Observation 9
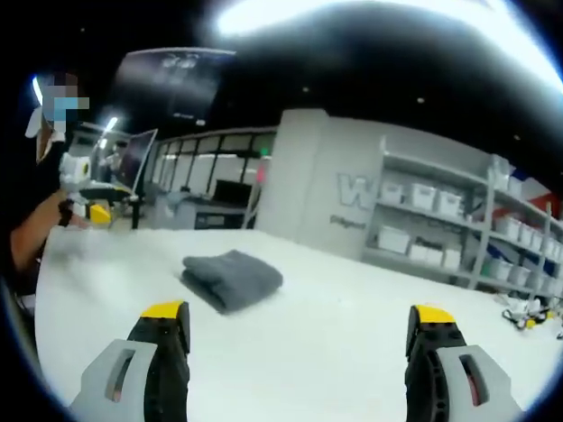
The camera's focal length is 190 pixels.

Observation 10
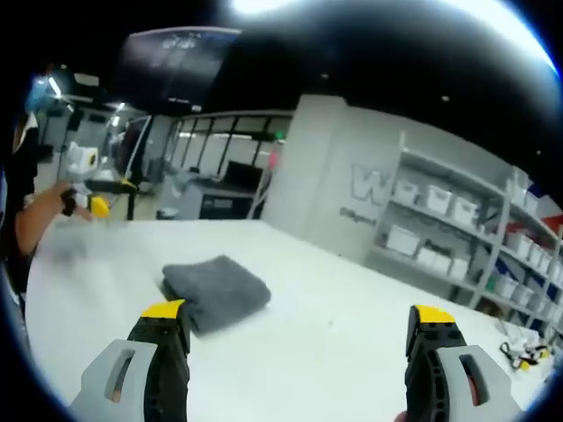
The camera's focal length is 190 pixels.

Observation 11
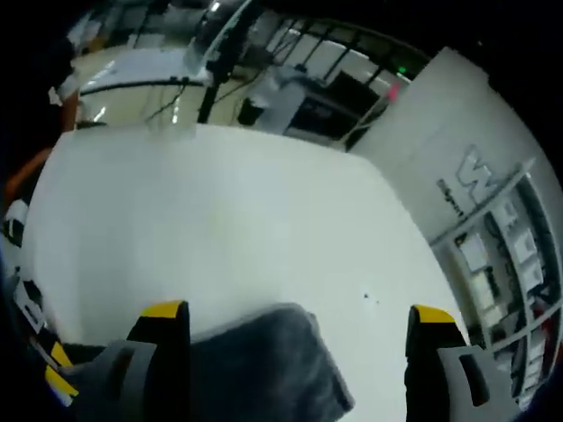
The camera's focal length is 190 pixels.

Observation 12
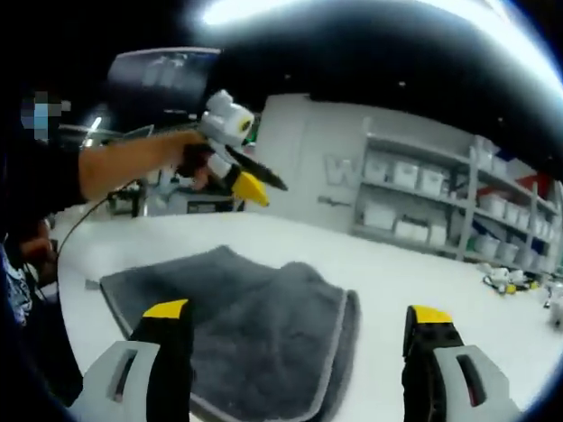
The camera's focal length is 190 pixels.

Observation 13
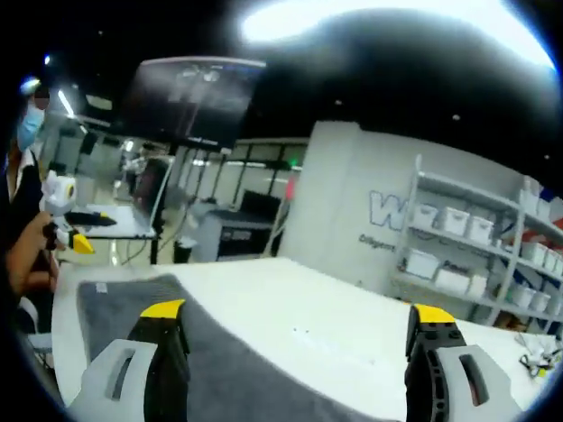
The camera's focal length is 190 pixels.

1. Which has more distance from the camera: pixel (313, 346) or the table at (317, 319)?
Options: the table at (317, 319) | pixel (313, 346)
the table at (317, 319)
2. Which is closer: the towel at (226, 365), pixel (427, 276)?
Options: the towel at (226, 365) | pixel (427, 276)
the towel at (226, 365)
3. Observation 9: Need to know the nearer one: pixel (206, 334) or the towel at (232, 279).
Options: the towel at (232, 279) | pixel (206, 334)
pixel (206, 334)
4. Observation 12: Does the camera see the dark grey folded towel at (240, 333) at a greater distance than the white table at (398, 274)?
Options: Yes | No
No
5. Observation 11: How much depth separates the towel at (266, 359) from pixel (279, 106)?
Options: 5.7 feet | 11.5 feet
5.7 feet
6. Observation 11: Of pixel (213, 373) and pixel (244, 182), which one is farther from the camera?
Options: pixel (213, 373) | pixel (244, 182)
pixel (244, 182)
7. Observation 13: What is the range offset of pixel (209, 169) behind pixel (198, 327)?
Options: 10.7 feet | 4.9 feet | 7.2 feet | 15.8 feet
15.8 feet
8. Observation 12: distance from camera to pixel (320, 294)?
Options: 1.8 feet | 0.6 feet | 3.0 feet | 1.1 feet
1.1 feet
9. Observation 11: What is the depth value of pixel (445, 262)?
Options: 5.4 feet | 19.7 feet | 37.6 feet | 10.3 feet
5.4 feet
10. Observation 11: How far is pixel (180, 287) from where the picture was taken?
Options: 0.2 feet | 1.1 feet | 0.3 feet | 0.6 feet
0.6 feet
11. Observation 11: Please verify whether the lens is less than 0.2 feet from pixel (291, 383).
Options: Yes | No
No
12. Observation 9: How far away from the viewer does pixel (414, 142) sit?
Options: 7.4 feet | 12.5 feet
7.4 feet
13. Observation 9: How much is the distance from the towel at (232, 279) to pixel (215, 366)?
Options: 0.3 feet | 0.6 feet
0.6 feet
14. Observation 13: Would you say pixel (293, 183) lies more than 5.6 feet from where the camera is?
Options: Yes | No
Yes
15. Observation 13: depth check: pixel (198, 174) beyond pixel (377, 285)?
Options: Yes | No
Yes
